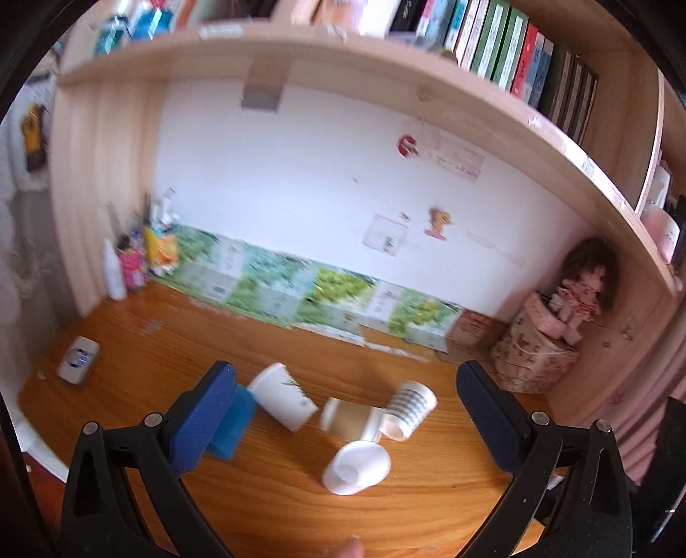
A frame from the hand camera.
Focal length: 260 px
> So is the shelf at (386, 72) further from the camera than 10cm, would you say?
yes
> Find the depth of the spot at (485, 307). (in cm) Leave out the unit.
58.0
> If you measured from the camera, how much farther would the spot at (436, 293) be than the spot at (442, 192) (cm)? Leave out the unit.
11.7
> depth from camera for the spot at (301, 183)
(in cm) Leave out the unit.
47.1
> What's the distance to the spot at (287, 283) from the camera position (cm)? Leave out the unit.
59.1
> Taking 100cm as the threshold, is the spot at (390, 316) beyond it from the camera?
no
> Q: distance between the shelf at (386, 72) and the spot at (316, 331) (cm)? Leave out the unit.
46.4
